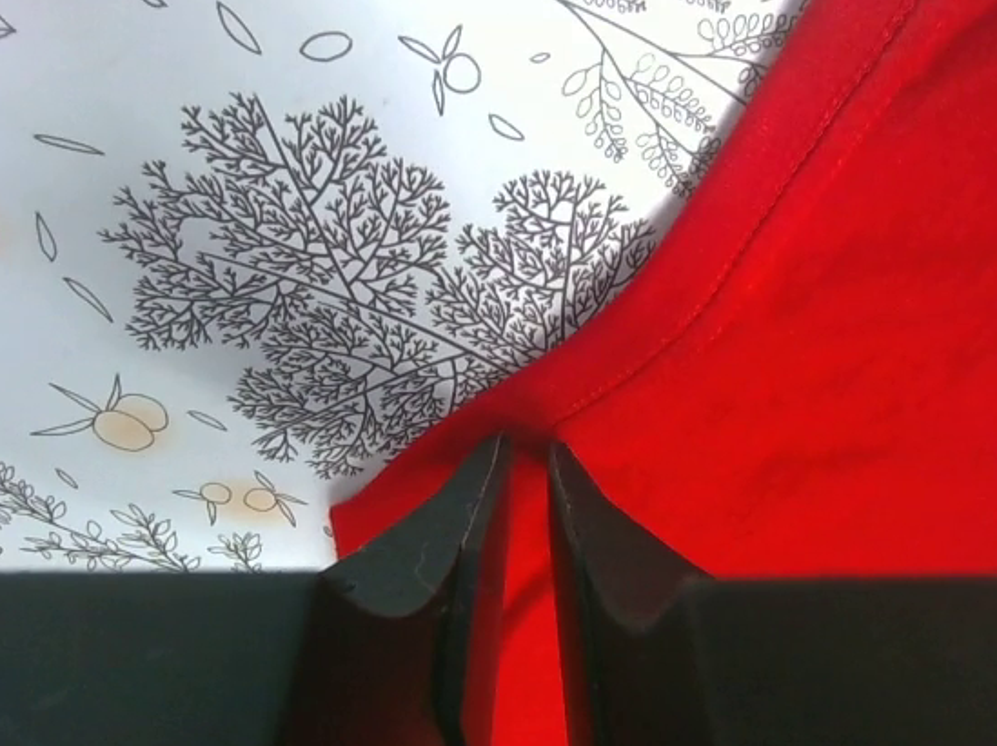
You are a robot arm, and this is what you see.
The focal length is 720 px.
Seen from the camera, the red cloth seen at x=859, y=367 lies at a depth of fifteen centimetres.
For the fingers to line up with the red cloth, the hand should shift seven centimetres to the right.
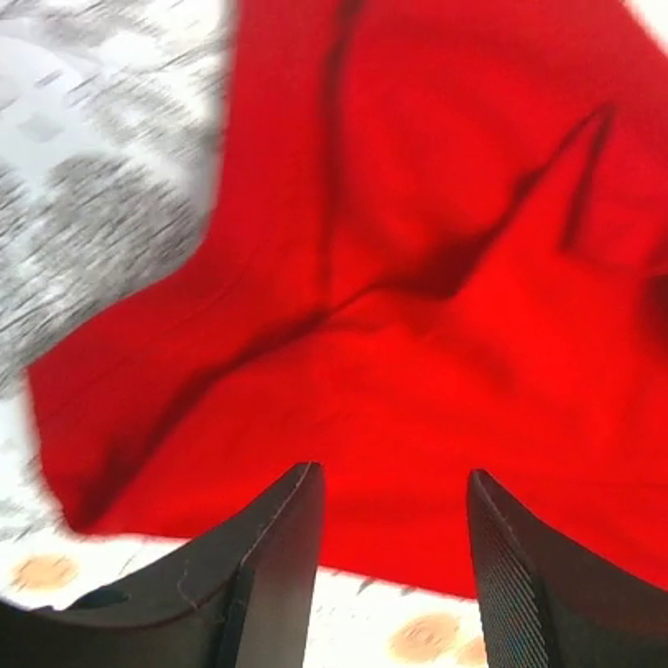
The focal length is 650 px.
Seen from the camera, the red cloth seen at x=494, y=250 lies at a depth of nineteen centimetres.
For the fingers to line up with the red cloth, the hand should shift three centimetres to the right.
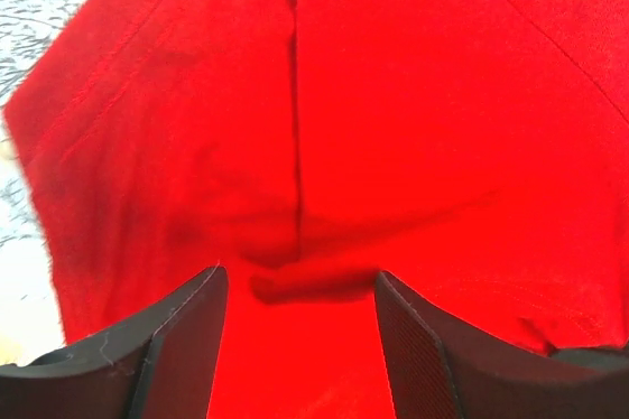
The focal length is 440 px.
Seen from the camera, the red cloth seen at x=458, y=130 lies at a depth of sixteen centimetres.
For the fingers to line up with the red cloth, the hand should shift six centimetres to the right.
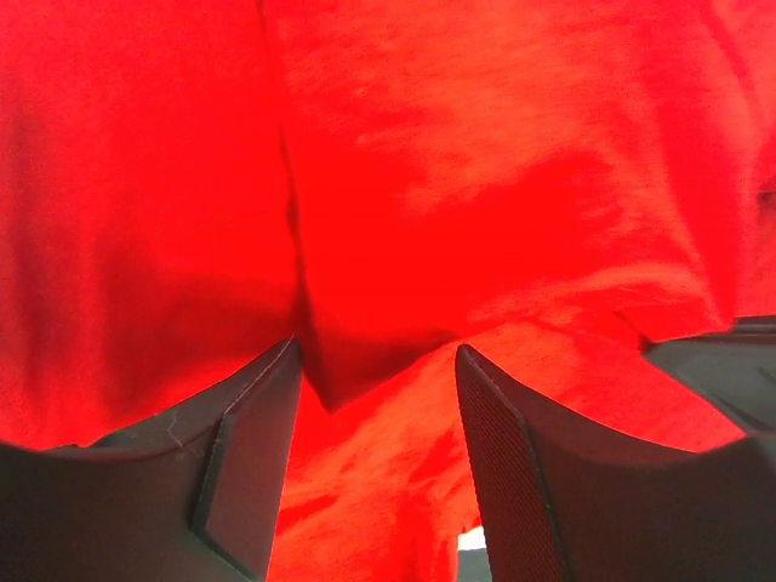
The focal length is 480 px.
Seen from the camera, the red cloth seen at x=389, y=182 lies at a depth of thirteen centimetres.
